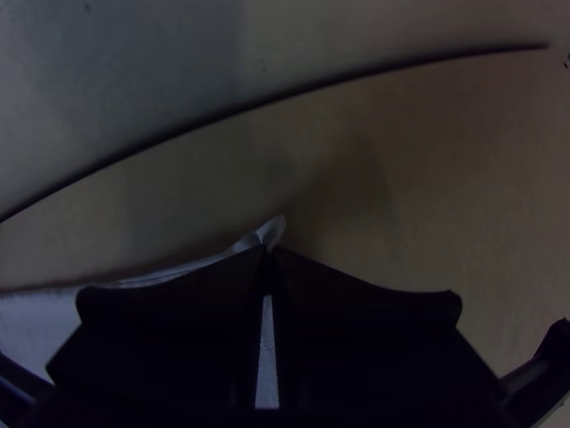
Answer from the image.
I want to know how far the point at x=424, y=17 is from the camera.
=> It's about 10.9 centimetres away.
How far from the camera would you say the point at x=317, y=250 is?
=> Around 12.5 centimetres.
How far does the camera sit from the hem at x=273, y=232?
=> The hem at x=273, y=232 sits about 12.7 centimetres away.
